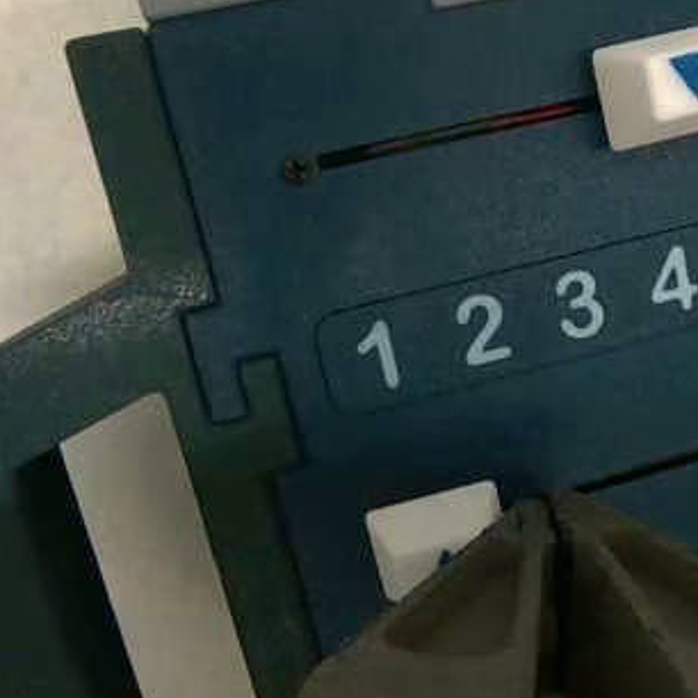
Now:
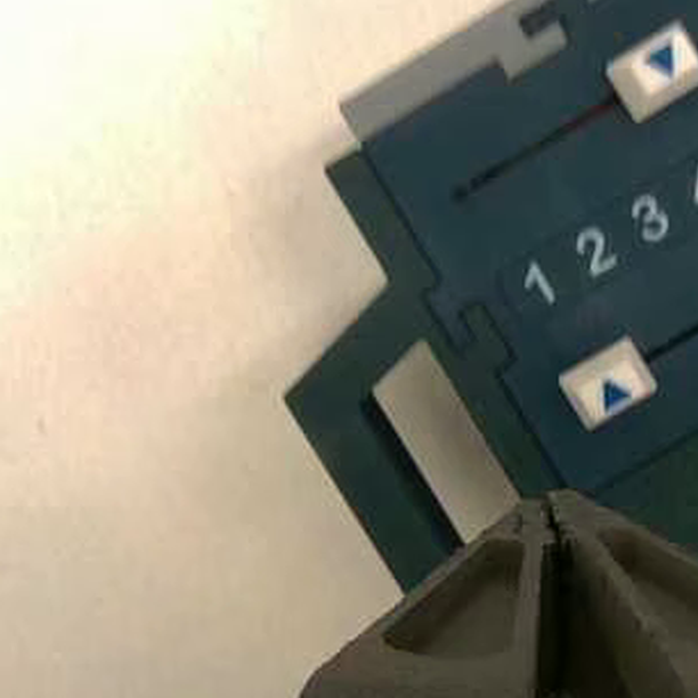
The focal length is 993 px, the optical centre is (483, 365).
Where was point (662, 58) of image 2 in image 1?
[692, 69]
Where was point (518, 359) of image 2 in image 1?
[311, 462]
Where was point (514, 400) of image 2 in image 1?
[285, 524]
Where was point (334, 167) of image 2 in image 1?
[87, 46]
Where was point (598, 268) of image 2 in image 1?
[481, 355]
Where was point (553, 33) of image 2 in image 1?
out of view
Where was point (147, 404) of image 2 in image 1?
out of view
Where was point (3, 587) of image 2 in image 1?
out of view
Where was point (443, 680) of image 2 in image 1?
on the gripper
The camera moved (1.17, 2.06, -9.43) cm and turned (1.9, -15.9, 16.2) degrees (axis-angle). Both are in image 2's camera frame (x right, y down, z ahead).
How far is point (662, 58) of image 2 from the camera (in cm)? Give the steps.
In image 1: (692, 69)
Lens distortion: small
Corrected for the turn = (692, 69) rotated by (-1.9, 15.9, -16.2) degrees = (899, -12)
Disparity in x = 899 - 662 = 237 px
Pixels from centre = 899 - 483 = 416 px
Depth = (focal length * move right - pixels from centre * move ahead) / disparity = (993 * 1.17 - 416 * (-9.43)) / 237 = (1161.81 - (-3922.88)) / 237 = 5084.69 / 237 = 21.5 cm
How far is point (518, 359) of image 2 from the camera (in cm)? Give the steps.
In image 1: (311, 462)
Lens distortion: small
Corrected for the turn = (311, 462) rotated by (-1.9, 15.9, -16.2) degrees = (623, 500)
Disparity in y = 500 - 359 = 141 px
Pixels from centre = 500 - 365 = 135 px
Depth = (focal length * move down - pixels from centre * move ahead) / disparity = (993 * 2.06 - 135 * (-9.43)) / 141 = (2045.58 - (-1273.05)) / 141 = 3318.63 / 141 = 23.5 cm
